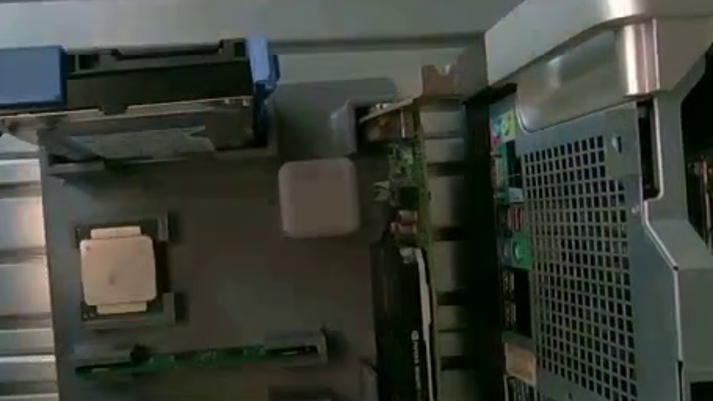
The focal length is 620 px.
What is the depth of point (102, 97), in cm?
22.1
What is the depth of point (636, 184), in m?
0.230
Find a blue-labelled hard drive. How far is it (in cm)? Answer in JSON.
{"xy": [118, 86], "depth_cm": 22.1}
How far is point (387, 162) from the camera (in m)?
0.364
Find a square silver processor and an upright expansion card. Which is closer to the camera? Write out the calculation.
Square silver processor: pixel (115, 267), depth ~ 35.3 cm
Upright expansion card: pixel (408, 299), depth ~ 29.6 cm
Depths: 29.6 < 35.3
Closer: upright expansion card
